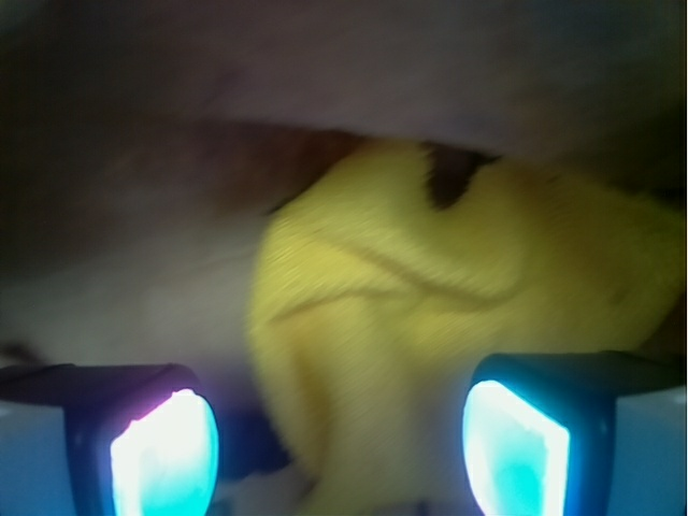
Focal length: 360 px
What's the distance to the spot at <58, 348> from the camera position in metres? Digits only.
0.098
